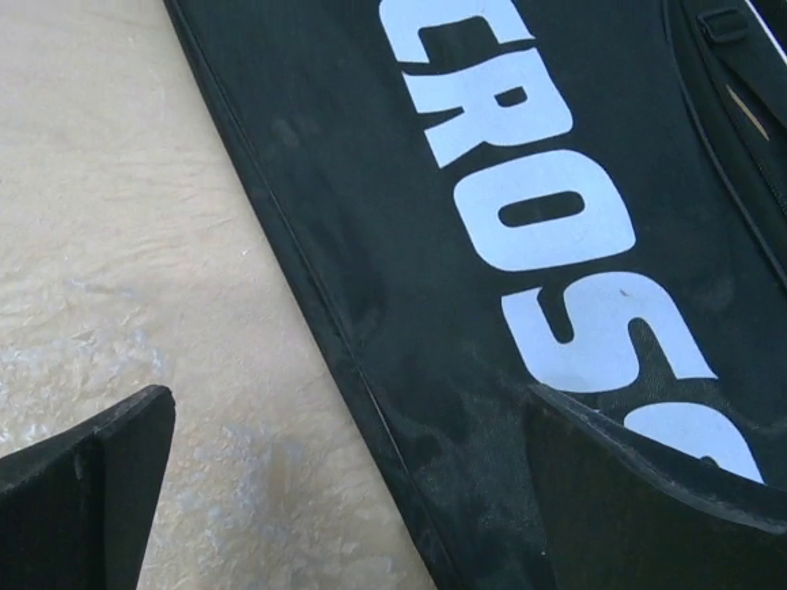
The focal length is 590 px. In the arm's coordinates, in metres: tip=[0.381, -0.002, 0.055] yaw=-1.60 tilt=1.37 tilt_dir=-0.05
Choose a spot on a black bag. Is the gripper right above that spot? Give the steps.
Black bag: pixel (567, 196)
Where the gripper would land: (333, 452)
Gap right in the picture ~ 0.072 m
Gap up in the picture ~ 0.073 m
Picture right, in the arm's axes = (cos(yaw), sin(yaw)) = (cos(-1.60), sin(-1.60)) = (-0.029, -1.000)
Picture up, in the arm's axes = (-sin(yaw), cos(yaw)) = (1.000, -0.029)
Move = gap right * picture right + gap up * picture up = 0.072 * (-0.029, -1.000) + 0.073 * (1.000, -0.029) = (0.071, -0.074) m
Target = tip + move = (0.381, -0.002) + (0.071, -0.074) = (0.452, -0.076) m
Distance to move = sqrt(0.071**2 + (-0.074)**2) = 0.103 m
Lined up (within 0.02 m)? 0.103 >= 0.02, so no
